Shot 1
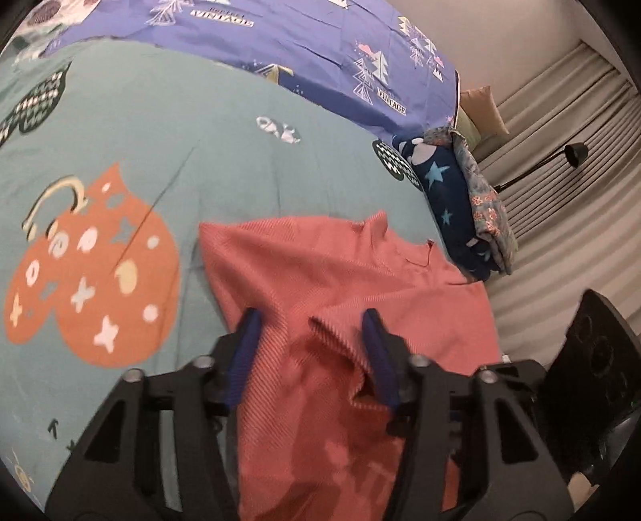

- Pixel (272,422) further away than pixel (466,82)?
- No.
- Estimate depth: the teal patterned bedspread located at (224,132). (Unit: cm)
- 18.0 cm.
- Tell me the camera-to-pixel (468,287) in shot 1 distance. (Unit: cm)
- 29.6 cm.
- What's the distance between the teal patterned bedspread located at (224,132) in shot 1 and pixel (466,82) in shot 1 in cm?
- 156.8 cm.
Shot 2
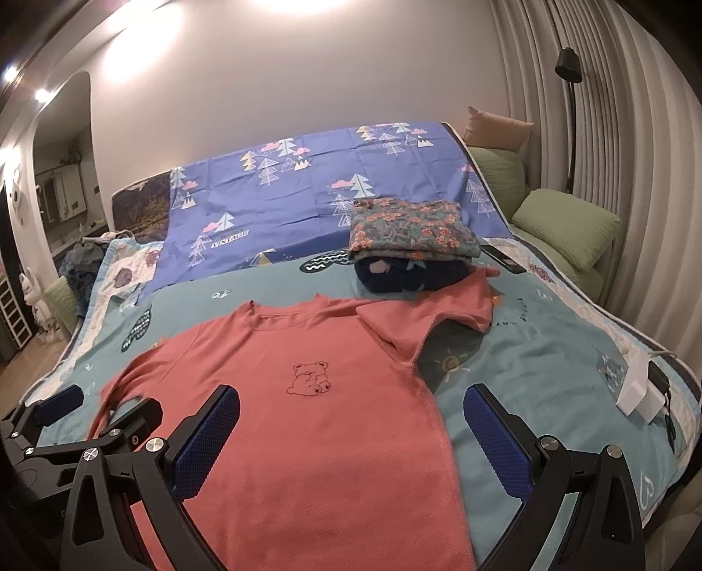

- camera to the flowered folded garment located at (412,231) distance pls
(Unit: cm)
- 41.2 cm.
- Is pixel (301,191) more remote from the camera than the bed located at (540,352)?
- Yes.
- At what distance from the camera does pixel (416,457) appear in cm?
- 20.4 cm.
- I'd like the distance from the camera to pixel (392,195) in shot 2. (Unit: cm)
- 102.3 cm.
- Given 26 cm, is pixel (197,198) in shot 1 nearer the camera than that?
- Yes.
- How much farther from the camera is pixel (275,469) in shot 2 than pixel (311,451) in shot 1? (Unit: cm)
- 11.0 cm.
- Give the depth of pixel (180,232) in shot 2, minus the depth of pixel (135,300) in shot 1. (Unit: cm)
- 92.3 cm.
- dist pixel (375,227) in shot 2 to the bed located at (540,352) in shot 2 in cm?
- 31.7 cm.
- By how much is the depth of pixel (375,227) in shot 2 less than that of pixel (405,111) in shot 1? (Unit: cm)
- 32.3 cm.
